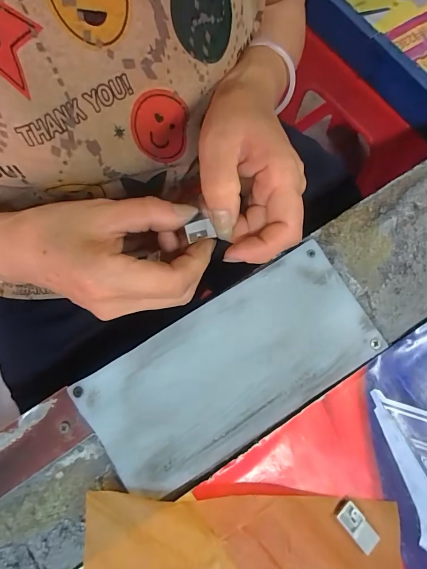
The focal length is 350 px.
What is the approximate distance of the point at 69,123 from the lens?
226 mm

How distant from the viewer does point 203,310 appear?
247 millimetres

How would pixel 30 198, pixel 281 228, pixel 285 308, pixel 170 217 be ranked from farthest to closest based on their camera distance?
1. pixel 30 198
2. pixel 285 308
3. pixel 170 217
4. pixel 281 228

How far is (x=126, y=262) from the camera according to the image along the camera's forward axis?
0.628ft

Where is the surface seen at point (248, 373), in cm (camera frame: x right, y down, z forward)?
(2.4, 6.2, 23.3)

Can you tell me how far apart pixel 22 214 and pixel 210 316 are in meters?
0.133

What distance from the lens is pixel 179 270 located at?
7.89 inches

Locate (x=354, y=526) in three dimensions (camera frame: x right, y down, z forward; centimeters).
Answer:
(8.8, 15.2, 20.7)

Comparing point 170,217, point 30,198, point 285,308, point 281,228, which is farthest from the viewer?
point 30,198

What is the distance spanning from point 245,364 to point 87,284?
11.4 centimetres

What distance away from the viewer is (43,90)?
21.1 centimetres

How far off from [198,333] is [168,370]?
3.3 centimetres

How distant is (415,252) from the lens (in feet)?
0.853

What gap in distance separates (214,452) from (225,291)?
0.358ft

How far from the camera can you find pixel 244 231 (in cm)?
22.3

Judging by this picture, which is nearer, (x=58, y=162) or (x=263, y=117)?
(x=263, y=117)

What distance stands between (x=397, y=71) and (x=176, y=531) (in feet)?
1.961

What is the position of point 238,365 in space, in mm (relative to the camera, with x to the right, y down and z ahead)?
(18, 56, 235)

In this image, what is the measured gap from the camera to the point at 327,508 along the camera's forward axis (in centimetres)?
21.0

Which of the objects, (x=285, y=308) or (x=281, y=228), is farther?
(x=285, y=308)

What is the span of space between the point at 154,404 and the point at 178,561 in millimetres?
95

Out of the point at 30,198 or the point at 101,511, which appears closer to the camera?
the point at 101,511

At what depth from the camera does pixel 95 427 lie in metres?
0.231
